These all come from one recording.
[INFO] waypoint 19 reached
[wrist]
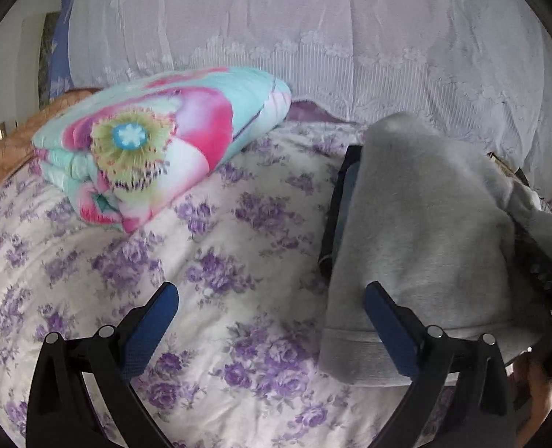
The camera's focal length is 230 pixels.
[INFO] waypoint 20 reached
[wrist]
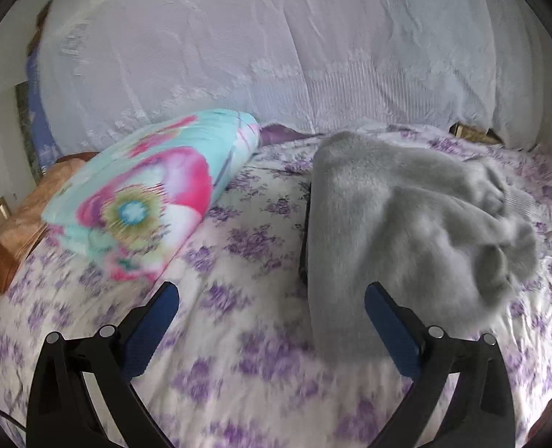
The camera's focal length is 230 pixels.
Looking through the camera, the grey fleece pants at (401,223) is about 6.3 inches away.
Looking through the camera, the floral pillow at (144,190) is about 9.7 inches away.
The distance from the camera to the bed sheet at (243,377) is 6.7 inches.
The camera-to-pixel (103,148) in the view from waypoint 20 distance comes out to 22.6 inches.
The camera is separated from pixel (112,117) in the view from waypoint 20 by 19.6 inches.
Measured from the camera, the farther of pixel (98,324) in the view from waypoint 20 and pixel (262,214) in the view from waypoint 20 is pixel (262,214) in the view from waypoint 20.
